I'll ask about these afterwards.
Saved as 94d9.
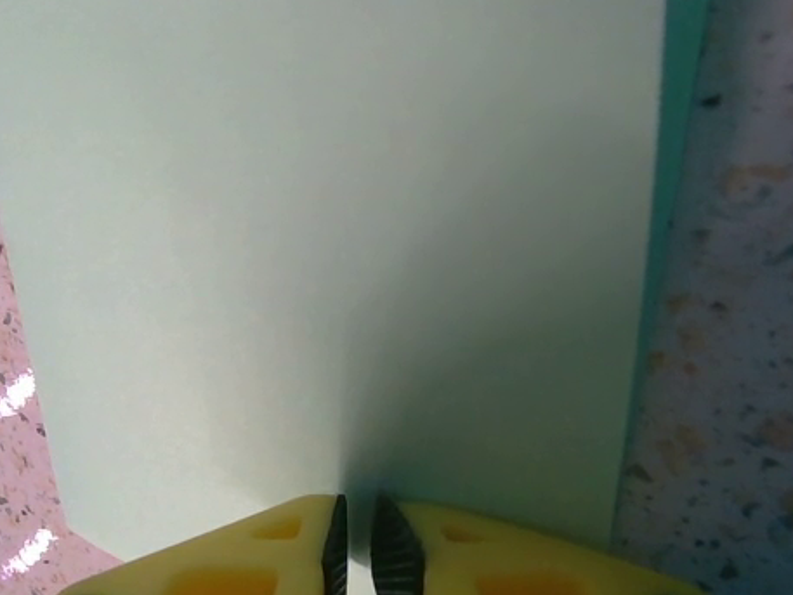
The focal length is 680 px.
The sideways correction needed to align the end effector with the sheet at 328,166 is 0.005 m left.
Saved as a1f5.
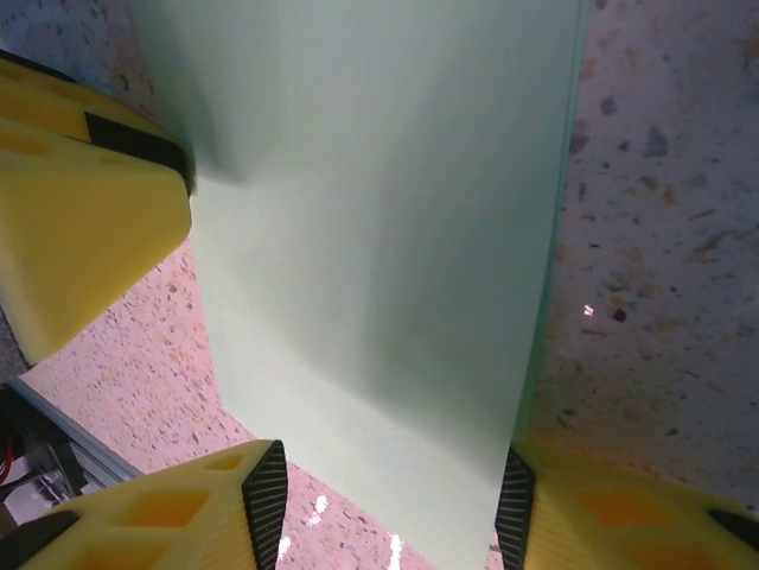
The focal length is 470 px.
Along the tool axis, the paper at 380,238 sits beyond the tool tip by 0.018 m.
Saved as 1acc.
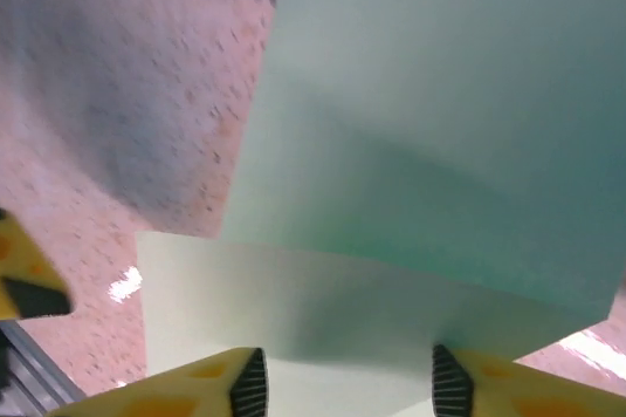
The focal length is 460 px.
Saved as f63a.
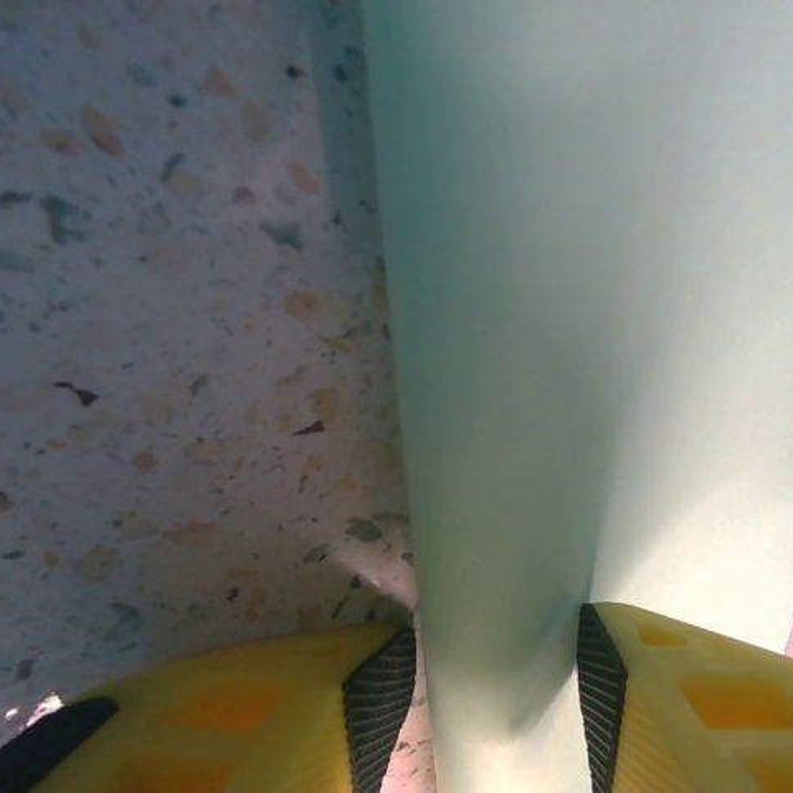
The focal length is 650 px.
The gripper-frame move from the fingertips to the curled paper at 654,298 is 0.021 m right, 0.048 m up and 0.008 m forward.
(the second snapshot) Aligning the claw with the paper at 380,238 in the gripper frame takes 0.002 m left and 0.041 m up.
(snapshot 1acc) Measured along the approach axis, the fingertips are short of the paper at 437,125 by 0.048 m.
